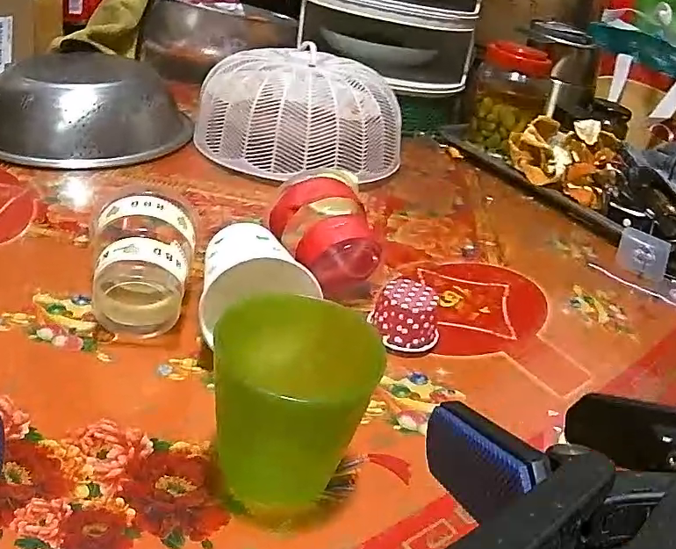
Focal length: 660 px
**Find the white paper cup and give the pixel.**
(x=255, y=272)

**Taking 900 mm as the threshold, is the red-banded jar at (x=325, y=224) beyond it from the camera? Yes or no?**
no

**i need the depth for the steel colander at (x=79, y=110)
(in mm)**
I'd say 598 mm.

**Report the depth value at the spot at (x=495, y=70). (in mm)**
I'd say 752 mm.

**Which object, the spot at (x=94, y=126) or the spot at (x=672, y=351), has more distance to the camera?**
The spot at (x=94, y=126) is deeper.

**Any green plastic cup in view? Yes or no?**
yes

